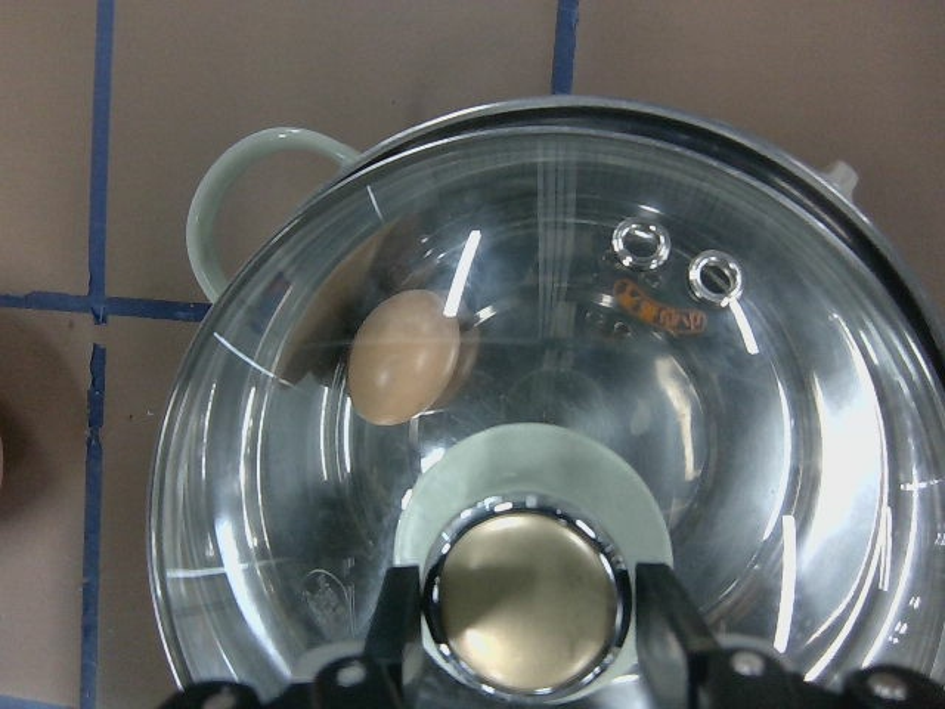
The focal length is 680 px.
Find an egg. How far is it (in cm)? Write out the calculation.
Pixel: (405, 347)
Edges: (404, 291), (404, 420)
Size in pixels = 420 - 291 = 129 px
True size ≈ 5.4 cm
Depth = focal length * true size / size in pixels = 680 * 5.4 / 129 = 28.5 cm
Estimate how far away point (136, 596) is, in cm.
37.5
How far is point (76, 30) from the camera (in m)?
0.360
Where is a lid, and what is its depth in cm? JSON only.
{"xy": [625, 276], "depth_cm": 26.3}
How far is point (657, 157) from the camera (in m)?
0.199
